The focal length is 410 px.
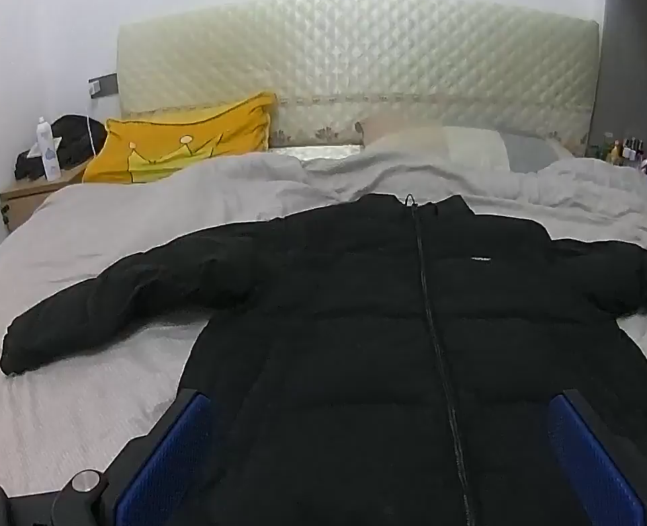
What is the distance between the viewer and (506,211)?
821 mm

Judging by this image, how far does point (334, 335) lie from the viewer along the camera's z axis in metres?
0.489

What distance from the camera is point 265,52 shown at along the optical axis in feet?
4.068

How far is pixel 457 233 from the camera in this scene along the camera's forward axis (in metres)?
0.686

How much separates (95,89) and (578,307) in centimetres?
174.3

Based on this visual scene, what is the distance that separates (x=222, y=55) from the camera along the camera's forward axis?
4.091ft

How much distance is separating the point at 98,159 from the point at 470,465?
4.306 feet

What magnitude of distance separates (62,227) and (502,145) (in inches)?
46.25

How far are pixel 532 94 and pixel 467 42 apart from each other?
29.3cm

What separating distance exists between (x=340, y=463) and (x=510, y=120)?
1313mm

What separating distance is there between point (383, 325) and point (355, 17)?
1.097 meters

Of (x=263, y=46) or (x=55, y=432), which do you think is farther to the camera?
(x=263, y=46)

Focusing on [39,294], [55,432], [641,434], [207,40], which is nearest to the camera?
[641,434]

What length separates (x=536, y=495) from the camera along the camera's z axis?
269mm

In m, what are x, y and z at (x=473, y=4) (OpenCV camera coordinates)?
(0.457, -0.850, 1.105)

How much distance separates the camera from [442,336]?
47.4cm

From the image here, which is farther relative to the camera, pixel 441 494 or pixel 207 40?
pixel 207 40

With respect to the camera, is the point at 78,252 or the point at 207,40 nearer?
the point at 78,252

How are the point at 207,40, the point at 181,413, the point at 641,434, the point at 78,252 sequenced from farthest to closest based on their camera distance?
1. the point at 207,40
2. the point at 78,252
3. the point at 641,434
4. the point at 181,413

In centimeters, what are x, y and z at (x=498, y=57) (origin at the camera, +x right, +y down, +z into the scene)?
(55.8, -69.0, 117.5)

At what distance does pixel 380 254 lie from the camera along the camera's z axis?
2.127 feet

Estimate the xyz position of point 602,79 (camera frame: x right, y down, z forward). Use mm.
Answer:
(1002, -696, 1176)

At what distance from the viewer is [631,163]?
4.080ft
